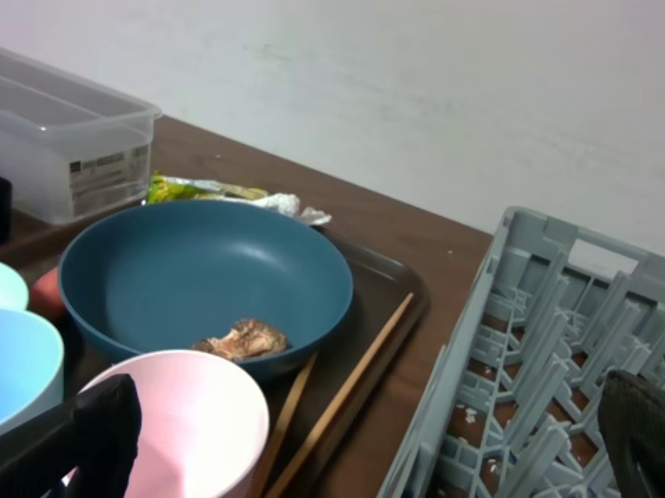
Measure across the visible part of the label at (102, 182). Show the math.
True size ~ 7.7 cm
Opposite edges: (71, 189), (146, 173)
Apparent size = sqrt((146 - 71)**2 + (189 - 173)**2) = 77 px
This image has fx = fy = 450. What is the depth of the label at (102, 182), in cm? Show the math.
Distance = focal length * true size / apparent size = 450 * 7.7 / 77 = 45.0 cm
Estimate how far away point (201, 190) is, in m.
0.439
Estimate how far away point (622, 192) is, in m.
0.544
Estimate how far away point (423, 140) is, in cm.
60.5
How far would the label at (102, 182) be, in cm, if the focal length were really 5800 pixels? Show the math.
Distance = focal length * true size / apparent size = 5800 * 7.7 / 77 = 580.0 cm
